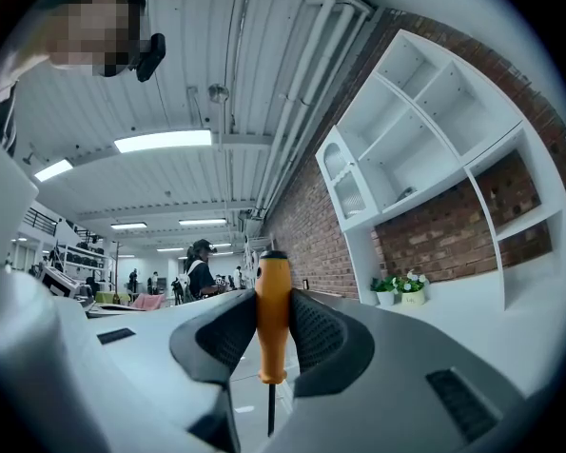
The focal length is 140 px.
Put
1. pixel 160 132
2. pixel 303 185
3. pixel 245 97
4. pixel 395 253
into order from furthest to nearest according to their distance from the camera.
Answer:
pixel 303 185
pixel 245 97
pixel 160 132
pixel 395 253

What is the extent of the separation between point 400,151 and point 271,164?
1578 millimetres

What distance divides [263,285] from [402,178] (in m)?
0.978

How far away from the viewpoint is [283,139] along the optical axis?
5.964ft

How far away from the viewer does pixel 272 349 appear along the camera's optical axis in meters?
0.089

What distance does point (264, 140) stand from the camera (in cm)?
176.8

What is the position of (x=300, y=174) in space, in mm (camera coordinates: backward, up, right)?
(-2001, 751, 253)

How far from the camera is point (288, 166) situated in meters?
1.995

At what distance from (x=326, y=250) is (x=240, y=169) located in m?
1.994

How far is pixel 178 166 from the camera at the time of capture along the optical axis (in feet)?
6.346

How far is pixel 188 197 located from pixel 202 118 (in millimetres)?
1954

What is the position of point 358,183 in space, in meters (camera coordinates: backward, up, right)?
(-0.719, 0.232, 0.412)

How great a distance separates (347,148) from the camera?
0.741 m

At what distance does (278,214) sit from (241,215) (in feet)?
4.317

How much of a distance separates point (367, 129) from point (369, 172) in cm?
41.1

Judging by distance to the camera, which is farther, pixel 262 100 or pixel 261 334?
pixel 262 100

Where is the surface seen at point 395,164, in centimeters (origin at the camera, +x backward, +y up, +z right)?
(-70.9, 36.9, 68.6)

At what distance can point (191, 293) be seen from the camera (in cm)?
116.7

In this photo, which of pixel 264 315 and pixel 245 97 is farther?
pixel 245 97

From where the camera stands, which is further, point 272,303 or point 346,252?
point 346,252

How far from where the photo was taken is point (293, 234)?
238.6cm

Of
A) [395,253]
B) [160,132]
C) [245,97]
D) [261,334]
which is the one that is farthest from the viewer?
[245,97]

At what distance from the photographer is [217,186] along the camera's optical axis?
267.5 cm
